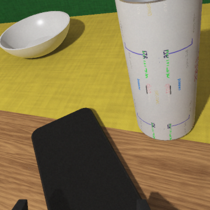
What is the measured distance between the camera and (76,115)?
0.841ft

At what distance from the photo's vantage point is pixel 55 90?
0.311 m

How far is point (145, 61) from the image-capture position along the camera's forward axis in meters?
0.161

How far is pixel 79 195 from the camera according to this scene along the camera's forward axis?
0.191 metres

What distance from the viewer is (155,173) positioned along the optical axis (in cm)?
20.0

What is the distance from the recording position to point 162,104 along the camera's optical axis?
7.23 inches

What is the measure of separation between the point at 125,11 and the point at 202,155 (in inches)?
5.27

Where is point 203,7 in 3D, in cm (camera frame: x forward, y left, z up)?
(37.9, -15.4, 15.1)

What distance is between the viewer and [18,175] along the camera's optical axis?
227 millimetres

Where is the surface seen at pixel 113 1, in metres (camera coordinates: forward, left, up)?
(0.622, -0.023, 0.268)

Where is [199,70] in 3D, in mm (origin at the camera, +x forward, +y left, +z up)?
(279, -108, 40)

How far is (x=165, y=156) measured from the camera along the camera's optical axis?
0.209 meters

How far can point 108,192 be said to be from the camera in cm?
18.8

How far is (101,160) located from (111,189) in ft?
0.095
